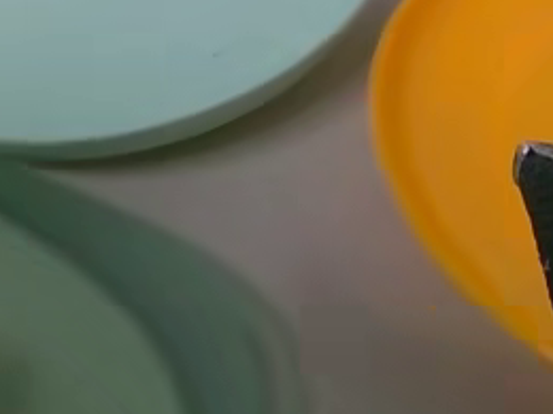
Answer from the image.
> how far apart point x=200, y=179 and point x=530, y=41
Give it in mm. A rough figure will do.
102 mm
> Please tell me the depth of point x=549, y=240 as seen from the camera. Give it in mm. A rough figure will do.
101 mm
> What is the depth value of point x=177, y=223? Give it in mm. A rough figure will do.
219 mm
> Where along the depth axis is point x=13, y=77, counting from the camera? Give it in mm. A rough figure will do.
266 mm
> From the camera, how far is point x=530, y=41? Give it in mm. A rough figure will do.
248 mm
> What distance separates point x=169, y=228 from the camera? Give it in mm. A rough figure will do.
218 mm
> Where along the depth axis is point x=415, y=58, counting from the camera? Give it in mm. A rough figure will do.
236 mm
